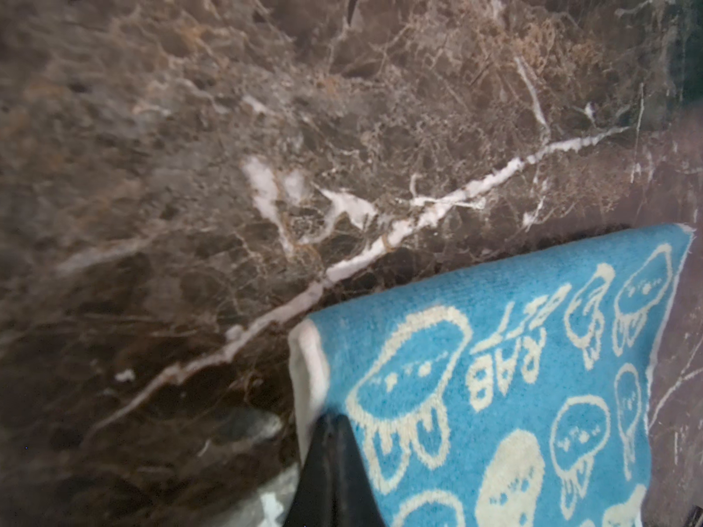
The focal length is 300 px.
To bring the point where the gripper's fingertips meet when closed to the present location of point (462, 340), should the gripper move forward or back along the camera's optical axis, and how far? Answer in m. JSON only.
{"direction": "forward", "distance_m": 0.019}

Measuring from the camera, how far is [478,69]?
120 millimetres

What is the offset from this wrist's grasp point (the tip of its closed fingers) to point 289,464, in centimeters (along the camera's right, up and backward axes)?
(-1.2, -0.9, 0.1)

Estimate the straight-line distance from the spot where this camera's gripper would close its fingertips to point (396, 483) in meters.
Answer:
0.04

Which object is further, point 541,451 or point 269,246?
point 541,451

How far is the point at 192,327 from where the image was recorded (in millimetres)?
75

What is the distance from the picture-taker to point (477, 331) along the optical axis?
117 mm

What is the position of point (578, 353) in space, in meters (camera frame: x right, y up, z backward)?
(0.119, -0.045, -0.166)

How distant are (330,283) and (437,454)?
0.261 feet

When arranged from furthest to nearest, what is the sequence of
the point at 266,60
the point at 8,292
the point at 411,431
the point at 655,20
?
the point at 655,20
the point at 411,431
the point at 266,60
the point at 8,292

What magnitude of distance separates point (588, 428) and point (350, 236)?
185mm

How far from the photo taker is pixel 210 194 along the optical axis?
7.4cm

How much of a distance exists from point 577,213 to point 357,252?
0.458 ft

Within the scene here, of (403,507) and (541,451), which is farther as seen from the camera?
(541,451)

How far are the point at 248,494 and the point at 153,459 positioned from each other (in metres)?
0.03

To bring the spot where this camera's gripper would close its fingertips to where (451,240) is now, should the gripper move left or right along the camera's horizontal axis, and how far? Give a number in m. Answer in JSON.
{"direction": "right", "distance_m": 0.047}

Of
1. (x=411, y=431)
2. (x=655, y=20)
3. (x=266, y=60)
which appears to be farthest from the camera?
(x=655, y=20)

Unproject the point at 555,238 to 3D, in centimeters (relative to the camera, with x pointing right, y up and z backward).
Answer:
(10.4, 1.2, -16.0)

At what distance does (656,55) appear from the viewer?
0.20 metres

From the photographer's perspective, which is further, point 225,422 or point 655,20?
point 655,20

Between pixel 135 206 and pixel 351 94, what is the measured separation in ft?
0.22

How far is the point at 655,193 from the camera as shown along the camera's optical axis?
0.22 m

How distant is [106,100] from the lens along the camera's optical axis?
0.201ft

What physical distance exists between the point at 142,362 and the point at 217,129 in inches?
2.28

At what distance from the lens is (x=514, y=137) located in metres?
0.14

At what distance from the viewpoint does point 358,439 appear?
0.10m

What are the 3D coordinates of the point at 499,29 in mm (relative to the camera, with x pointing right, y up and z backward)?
(59, 88, -124)
